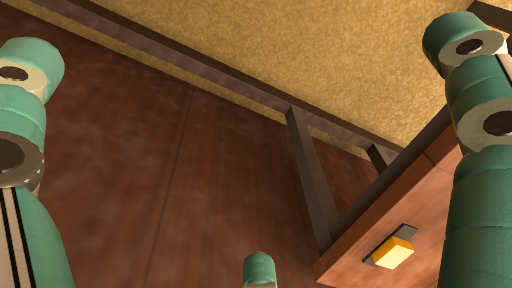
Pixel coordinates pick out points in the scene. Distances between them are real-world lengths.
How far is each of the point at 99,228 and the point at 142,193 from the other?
0.420 feet

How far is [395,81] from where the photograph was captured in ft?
4.17

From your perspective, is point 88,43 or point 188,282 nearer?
point 188,282

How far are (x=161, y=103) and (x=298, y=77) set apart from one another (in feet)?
1.74

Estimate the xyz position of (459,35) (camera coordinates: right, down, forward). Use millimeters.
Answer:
(61, -32, 95)

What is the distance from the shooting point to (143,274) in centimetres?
56.7

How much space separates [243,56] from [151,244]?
78.0 centimetres

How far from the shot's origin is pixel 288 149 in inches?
47.10

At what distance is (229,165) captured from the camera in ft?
3.09

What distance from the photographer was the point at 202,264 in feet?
2.10

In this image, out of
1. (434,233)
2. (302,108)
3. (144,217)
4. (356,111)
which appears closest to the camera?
(434,233)

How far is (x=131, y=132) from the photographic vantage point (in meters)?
0.85

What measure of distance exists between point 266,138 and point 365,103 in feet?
1.51

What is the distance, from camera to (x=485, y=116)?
0.07 meters

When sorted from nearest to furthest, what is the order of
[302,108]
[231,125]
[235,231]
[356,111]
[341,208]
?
[235,231]
[341,208]
[231,125]
[302,108]
[356,111]

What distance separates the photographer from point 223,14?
109.4 centimetres

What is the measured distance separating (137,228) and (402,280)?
561 mm

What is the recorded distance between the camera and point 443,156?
492 millimetres

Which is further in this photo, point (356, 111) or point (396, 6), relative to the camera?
point (356, 111)

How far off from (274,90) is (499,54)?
1.16 metres

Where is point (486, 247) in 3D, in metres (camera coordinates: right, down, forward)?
(0.038, 0.017, 0.052)

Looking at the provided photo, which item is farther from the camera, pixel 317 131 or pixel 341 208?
pixel 317 131

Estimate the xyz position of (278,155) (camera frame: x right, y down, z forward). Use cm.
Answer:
(7.9, 4.1, 112.5)
